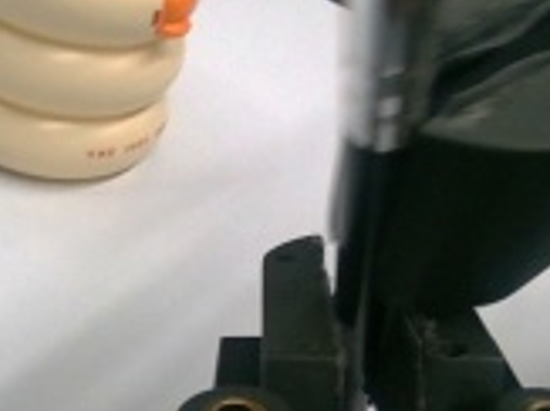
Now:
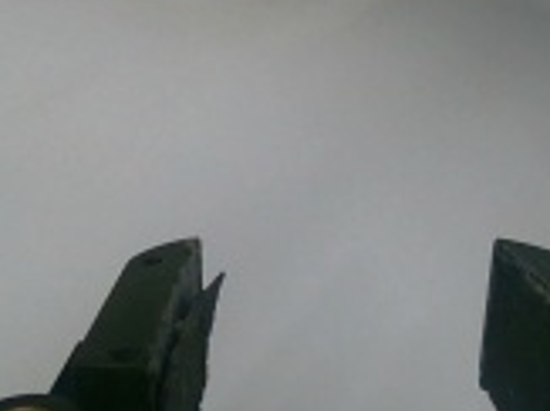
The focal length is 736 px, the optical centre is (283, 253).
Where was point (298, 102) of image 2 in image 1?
[140, 337]
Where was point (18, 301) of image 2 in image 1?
out of view
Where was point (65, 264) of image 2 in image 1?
out of view
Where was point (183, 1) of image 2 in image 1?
[35, 208]
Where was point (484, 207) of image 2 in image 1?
out of view
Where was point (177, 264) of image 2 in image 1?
on the gripper
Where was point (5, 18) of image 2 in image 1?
out of view
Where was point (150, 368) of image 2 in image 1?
on the gripper
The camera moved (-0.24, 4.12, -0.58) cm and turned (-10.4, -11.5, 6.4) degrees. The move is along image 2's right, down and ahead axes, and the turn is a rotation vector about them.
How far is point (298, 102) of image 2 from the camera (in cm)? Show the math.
In image 1: (140, 337)
Lens distortion: small
Without the rotation = (140, 337) rotated by (10.4, 11.5, -6.4) degrees = (293, 209)
Parallax in y = 209 − 102 = 107 px
Pixels from centre = 209 − 253 = -44 px
Depth = (focal length × move down − pixels from centre × move ahead) ÷ parallax = (736 × 4.12 − (-44) × (-0.58)) ÷ 107 = (3032.32 − 25.52) ÷ 107 = 3006.8 ÷ 107 = 28.1 cm
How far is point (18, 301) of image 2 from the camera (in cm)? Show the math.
In image 1: out of view, so can't triangulate
Depth by eye ≈ 21.7 cm
